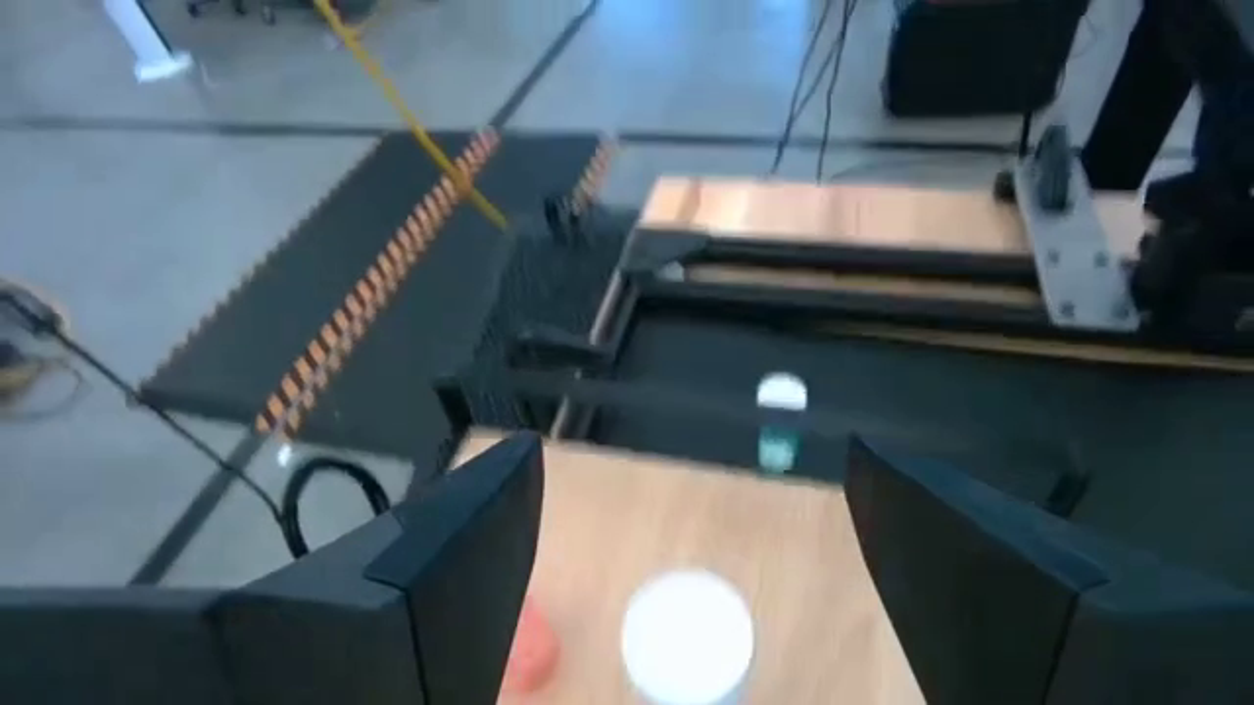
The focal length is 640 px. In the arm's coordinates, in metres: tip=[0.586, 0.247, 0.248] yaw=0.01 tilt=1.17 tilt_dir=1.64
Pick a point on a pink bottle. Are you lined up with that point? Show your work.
Pink bottle: pixel (530, 653)
Spot straight below the gripper: (702, 577)
Offset right in the picture ≈ -0.051 m
Offset up in the picture ≈ 0.006 m (as if seen from straight overhead; perspective puts the point's pixel below the landing spot)
Picture right, in the arm's axes = (cos(yaw), sin(yaw)) = (cos(0.01), sin(0.01)) = (1.000, 0.010)
Picture up, in the arm's axes = (-sin(yaw), cos(yaw)) = (-0.010, 1.000)
Move = offset right * picture right + offset up * picture up = -0.051 * (1.000, 0.010) + 0.006 * (-0.010, 1.000) = (-0.051, 0.005) m
Target = tip + move = (0.586, 0.247) + (-0.051, 0.005) = (0.535, 0.252) m
Length of the move = sqrt((-0.051)^2 + 0.005^2) = 0.051 m
Lined up (within 0.02 m)? 0.051 >= 0.02, so no
